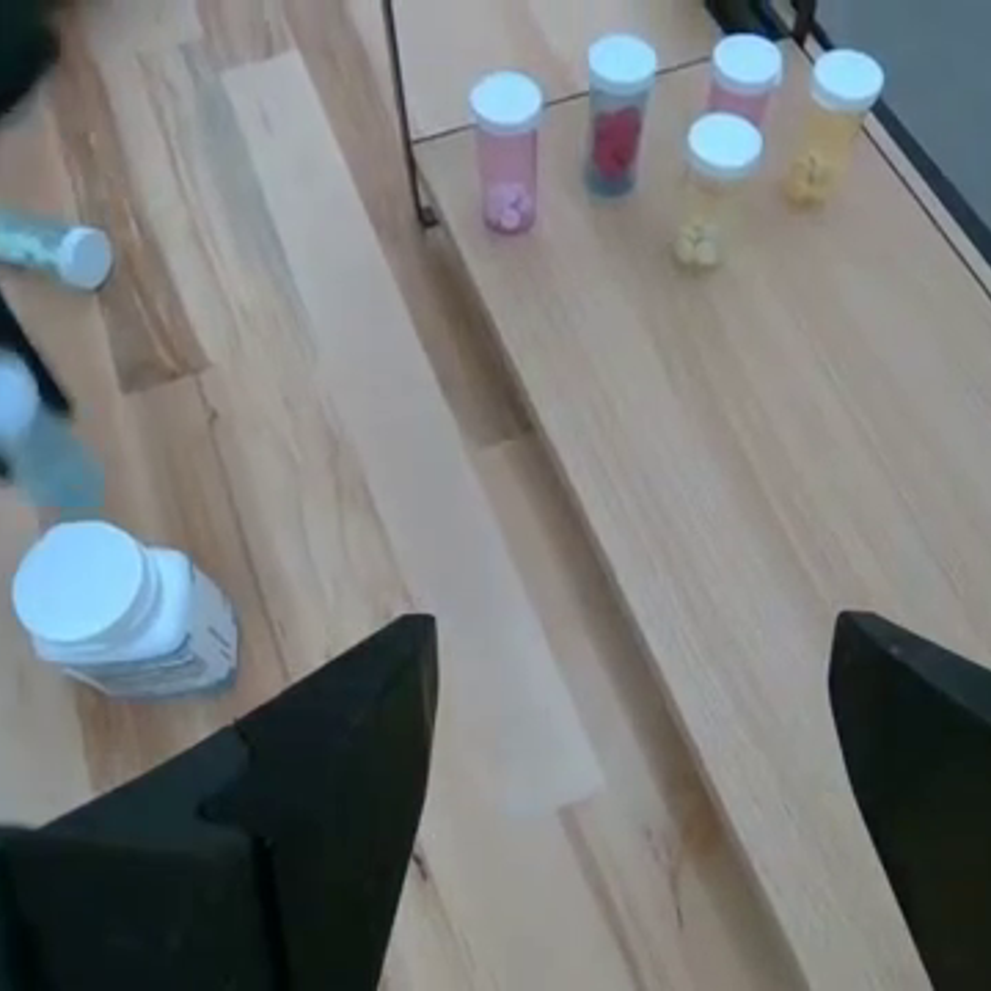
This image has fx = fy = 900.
Suppose the picture is drawn on a screen starting at its bottom row. Which shows up first, the white bottle at pixel <125, 615> or the pink bottle at pixel <505, 94>?
a. the pink bottle b. the white bottle

b. the white bottle

If the aim is to nudge the white bottle at pixel <125, 615> so it ends up nearer the pink bottle at pixel <505, 94>, should the gripper contact the white bottle at pixel <125, 615> on its right or left side from the camera's perspective?
a. left b. right

a. left

To put the white bottle at pixel <125, 615> at the image centre by sliding the object itself, should it move left or right?
a. left b. right

b. right

